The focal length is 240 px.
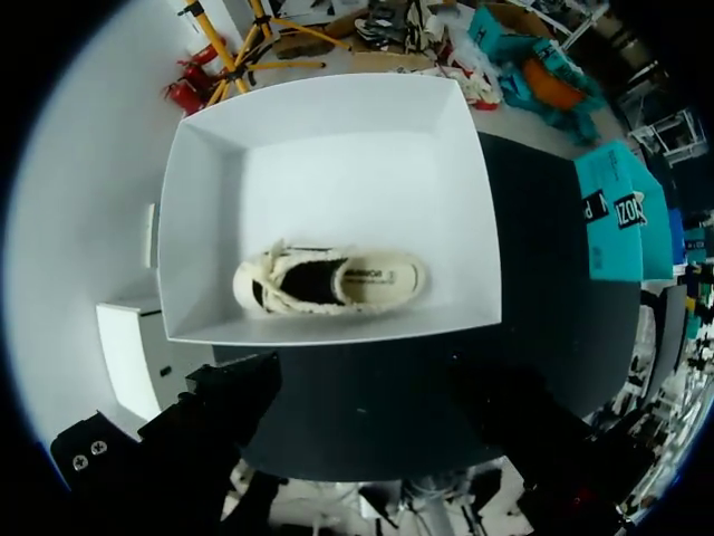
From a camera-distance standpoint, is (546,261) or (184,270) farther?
(546,261)

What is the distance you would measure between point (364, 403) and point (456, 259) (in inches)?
10.54

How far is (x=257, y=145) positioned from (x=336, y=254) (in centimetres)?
25.5

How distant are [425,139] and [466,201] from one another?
16.5 cm

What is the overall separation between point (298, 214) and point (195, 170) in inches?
7.15

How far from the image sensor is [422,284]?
0.315 m

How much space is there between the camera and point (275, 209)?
33.9 centimetres

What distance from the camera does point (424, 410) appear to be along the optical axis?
1.138ft

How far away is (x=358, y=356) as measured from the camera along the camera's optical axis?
34.5cm

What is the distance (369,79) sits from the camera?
0.682ft

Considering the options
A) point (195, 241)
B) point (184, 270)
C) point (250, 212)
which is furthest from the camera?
point (250, 212)

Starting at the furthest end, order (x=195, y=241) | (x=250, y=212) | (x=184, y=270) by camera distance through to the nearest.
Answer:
1. (x=250, y=212)
2. (x=195, y=241)
3. (x=184, y=270)

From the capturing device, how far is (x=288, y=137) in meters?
0.328

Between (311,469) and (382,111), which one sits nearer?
(382,111)

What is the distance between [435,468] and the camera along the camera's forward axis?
34.9 cm

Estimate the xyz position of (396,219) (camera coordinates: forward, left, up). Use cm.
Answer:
(34.2, -4.9, 8.2)

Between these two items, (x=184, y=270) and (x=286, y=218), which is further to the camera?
(x=286, y=218)

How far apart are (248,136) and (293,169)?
9.9 centimetres

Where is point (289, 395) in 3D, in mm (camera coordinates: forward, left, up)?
(344, 124, -202)

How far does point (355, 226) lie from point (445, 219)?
5.43 inches

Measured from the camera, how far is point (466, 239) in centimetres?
27.3

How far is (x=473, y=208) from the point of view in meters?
0.243

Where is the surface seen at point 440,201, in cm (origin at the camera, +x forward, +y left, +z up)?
(34.3, -11.9, 11.4)
